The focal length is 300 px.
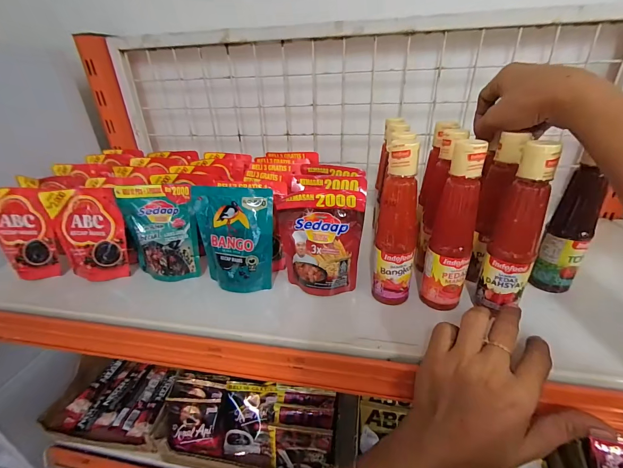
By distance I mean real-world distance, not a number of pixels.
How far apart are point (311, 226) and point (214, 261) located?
122mm

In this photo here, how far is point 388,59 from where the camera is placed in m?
0.504

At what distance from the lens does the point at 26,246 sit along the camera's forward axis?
0.373m

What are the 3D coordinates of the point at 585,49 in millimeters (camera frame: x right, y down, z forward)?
(405, -273, 444)

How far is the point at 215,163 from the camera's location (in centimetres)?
47.0

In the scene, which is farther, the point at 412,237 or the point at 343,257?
the point at 343,257

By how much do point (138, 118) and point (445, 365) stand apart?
2.218ft

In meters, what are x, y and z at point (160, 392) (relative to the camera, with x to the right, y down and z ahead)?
(-0.282, 0.295, 0.558)

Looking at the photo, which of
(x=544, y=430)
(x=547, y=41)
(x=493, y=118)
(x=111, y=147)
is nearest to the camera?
(x=544, y=430)

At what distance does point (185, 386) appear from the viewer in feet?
1.602

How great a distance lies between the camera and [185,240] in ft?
1.160

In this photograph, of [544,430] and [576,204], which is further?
[576,204]

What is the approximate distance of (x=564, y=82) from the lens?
0.227 m

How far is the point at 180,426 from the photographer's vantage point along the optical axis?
45.8cm

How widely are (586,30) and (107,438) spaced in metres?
0.965

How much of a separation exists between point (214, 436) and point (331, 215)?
0.388 metres

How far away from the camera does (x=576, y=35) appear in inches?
17.35

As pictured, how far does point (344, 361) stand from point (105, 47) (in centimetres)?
67.3

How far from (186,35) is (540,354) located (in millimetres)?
650

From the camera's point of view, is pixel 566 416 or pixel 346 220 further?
pixel 346 220

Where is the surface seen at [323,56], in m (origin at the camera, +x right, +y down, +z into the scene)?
(0.022, -0.329, 0.554)

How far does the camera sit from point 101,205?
1.155 feet

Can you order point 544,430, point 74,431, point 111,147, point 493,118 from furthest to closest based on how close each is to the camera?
point 111,147
point 74,431
point 493,118
point 544,430
